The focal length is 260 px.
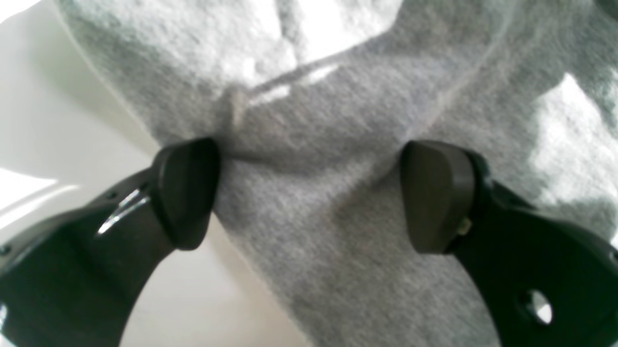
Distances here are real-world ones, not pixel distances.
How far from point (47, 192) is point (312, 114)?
0.124 m

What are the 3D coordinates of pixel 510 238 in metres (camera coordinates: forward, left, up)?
(0.061, -0.046, -0.015)

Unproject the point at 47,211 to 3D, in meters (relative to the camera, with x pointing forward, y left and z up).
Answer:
(0.116, 0.120, -0.016)

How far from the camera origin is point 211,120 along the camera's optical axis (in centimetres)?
9.6

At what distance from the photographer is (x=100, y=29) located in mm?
90

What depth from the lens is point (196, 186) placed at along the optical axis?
0.084 m

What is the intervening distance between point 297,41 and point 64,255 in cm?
8.9

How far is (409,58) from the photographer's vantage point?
97 mm

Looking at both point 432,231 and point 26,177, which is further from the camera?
point 26,177

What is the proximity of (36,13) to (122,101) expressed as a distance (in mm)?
64

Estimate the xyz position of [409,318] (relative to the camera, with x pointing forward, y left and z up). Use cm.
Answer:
(10.5, -3.8, -5.7)

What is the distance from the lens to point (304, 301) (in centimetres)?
10.4

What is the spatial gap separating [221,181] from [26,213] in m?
0.096

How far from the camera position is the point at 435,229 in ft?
0.244

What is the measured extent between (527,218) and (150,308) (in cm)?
14.8

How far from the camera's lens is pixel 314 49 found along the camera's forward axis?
9.5cm

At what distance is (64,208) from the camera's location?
0.116 m

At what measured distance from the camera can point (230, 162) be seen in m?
0.101

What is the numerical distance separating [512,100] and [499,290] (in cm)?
7.6

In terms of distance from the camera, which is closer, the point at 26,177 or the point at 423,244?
the point at 423,244
